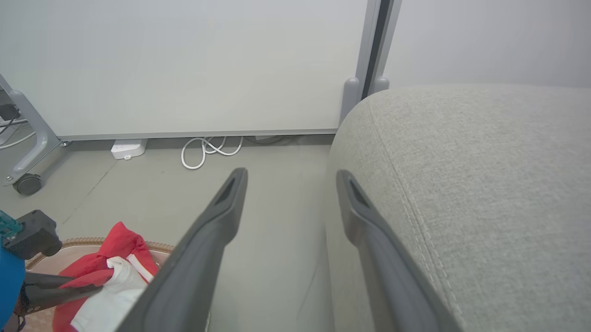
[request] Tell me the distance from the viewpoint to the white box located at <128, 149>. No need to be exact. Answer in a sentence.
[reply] It's 726 millimeters away.
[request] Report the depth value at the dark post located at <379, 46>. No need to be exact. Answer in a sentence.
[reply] The depth is 541 millimeters.
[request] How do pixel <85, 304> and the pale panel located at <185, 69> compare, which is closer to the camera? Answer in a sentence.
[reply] Pretty sure it's pixel <85, 304>.
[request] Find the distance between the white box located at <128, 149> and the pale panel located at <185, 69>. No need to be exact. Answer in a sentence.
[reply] I'd say 362 millimeters.
